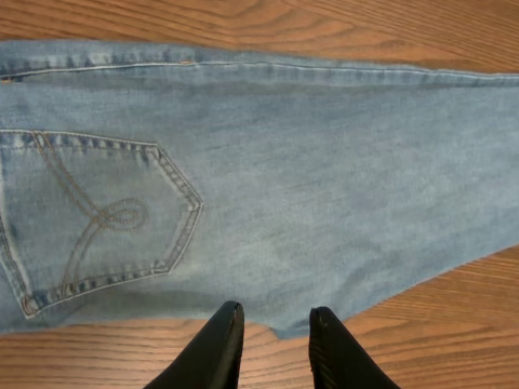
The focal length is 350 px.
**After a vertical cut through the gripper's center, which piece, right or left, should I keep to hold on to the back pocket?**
left

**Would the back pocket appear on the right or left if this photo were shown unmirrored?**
left

